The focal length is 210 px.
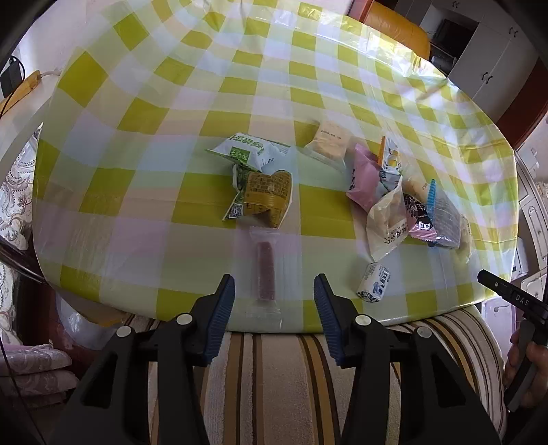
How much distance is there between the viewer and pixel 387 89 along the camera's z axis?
0.38 m

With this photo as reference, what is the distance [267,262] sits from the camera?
0.549 feet

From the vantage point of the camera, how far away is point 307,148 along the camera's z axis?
222mm

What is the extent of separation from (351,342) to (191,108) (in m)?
0.30

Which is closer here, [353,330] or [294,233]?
[353,330]

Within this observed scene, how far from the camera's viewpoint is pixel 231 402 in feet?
0.30

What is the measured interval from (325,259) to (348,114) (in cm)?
26.5

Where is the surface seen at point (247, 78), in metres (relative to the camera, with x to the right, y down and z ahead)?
(-0.046, -0.252, 0.291)

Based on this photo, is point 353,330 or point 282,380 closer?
point 353,330

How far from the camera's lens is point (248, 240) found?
0.563 ft

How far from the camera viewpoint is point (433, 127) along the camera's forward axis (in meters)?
0.36

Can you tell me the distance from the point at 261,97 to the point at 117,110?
20.7 cm

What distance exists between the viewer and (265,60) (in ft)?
1.07

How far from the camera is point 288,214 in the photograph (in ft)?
0.62

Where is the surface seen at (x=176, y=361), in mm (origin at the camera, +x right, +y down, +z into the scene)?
(-32, 43, 53)

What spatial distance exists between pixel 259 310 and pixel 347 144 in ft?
0.68

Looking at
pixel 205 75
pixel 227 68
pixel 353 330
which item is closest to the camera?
pixel 353 330
